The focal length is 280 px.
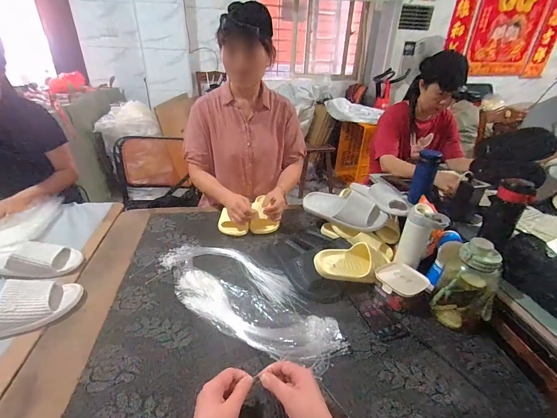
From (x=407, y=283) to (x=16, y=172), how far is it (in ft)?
4.975

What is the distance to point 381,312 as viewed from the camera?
705mm

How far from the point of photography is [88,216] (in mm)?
1037

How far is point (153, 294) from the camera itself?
708 mm

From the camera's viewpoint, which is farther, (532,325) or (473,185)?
(473,185)

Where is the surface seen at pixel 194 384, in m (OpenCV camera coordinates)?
(-0.157, 0.327, 0.532)

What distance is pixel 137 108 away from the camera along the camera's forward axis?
2393 mm

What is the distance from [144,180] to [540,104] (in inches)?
119.68

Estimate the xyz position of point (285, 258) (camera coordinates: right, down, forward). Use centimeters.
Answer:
(2.0, 14.4, 83.7)

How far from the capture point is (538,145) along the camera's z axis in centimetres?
92.9

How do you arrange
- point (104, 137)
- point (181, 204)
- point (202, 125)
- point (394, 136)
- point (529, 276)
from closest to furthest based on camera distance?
point (529, 276)
point (202, 125)
point (394, 136)
point (181, 204)
point (104, 137)

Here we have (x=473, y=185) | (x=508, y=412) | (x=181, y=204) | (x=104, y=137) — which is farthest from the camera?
(x=104, y=137)

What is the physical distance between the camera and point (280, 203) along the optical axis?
3.245 ft

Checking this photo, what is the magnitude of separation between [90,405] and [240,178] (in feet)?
2.598

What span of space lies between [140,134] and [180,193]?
1.151 m

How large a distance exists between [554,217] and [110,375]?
1283 millimetres

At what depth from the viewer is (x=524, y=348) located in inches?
22.84

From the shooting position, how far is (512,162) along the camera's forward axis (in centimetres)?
101.1

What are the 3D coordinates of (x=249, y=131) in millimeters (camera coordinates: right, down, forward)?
(-112, -298, 1097)

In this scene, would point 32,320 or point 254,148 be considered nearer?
point 32,320

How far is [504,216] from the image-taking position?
0.676 m

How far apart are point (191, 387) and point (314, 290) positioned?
34.9 centimetres

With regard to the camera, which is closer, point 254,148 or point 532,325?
point 532,325
